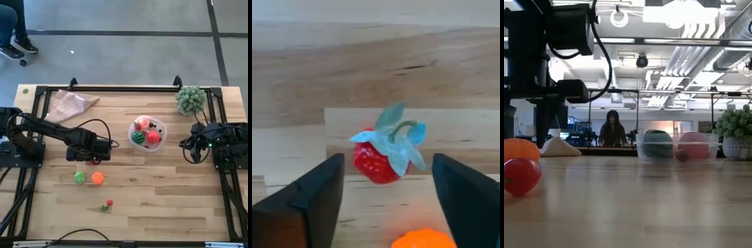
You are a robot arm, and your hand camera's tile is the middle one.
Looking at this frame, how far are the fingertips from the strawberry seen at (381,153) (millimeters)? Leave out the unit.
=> 10
